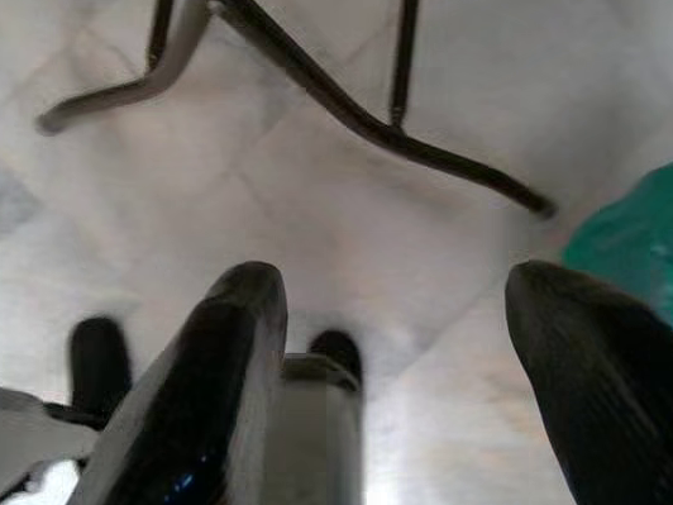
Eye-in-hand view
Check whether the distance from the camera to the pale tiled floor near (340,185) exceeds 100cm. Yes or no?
No
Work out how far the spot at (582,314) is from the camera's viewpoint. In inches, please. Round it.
About 3in.
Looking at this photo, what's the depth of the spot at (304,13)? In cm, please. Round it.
Around 64cm.
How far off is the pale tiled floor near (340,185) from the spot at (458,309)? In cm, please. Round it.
Around 20cm, point to point.
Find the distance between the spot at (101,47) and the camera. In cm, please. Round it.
Roughly 65cm.
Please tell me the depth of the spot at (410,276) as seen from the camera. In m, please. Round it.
Maybe 0.62m.
